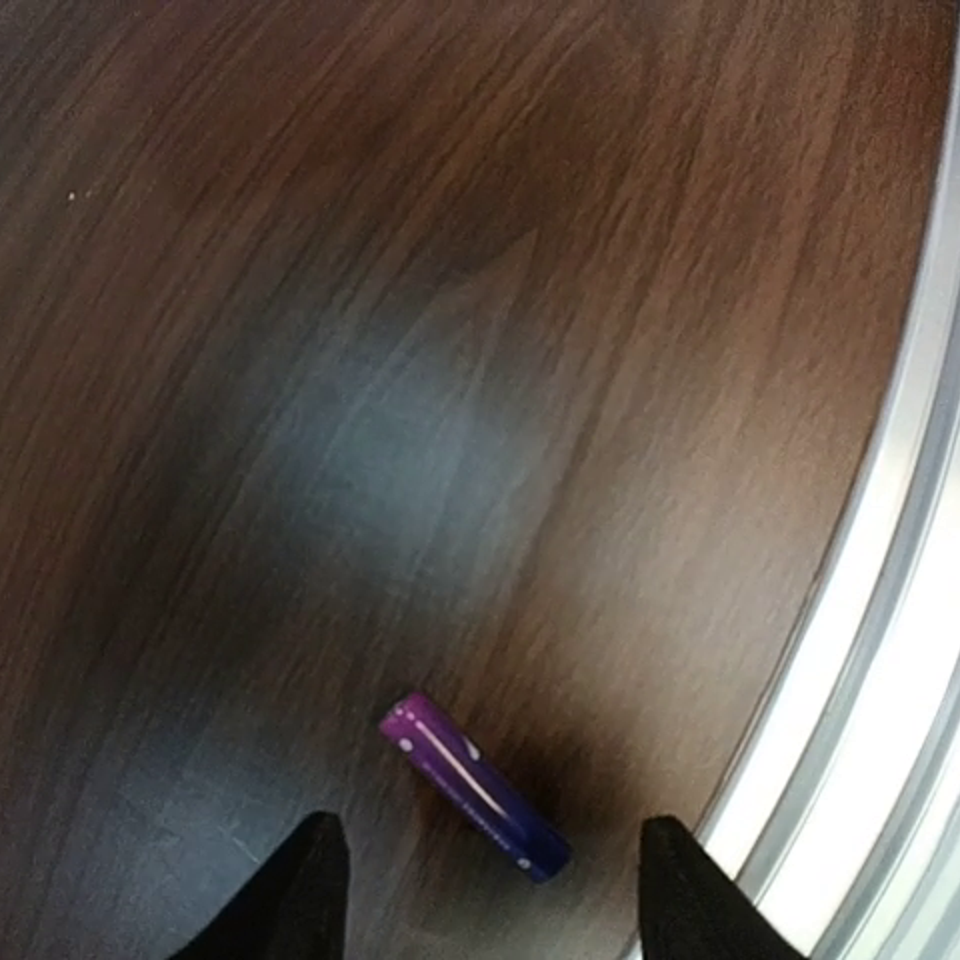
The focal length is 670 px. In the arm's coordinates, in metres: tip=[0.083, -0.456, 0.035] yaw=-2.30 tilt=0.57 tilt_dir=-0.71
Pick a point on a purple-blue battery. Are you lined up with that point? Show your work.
Purple-blue battery: pixel (417, 725)
Spot straight below the gripper: (493, 805)
Error right in the picture ~ -0.014 m
Error up in the picture ~ 0.016 m
Picture right, in the arm's axes = (cos(yaw), sin(yaw)) = (cos(-2.30), sin(-2.30)) = (-0.666, -0.746)
Picture up, in the arm's axes = (-sin(yaw), cos(yaw)) = (0.746, -0.666)
Move = error right * picture right + error up * picture up = -0.014 * (-0.666, -0.746) + 0.016 * (0.746, -0.666) = (0.021, 0.000) m
Target = tip + move = (0.083, -0.456) + (0.021, 0.000) = (0.104, -0.456) m
Distance to move = sqrt(0.021**2 + 0.000**2) = 0.021 m
Lined up (within 0.02 m)? 0.021 >= 0.02, so no
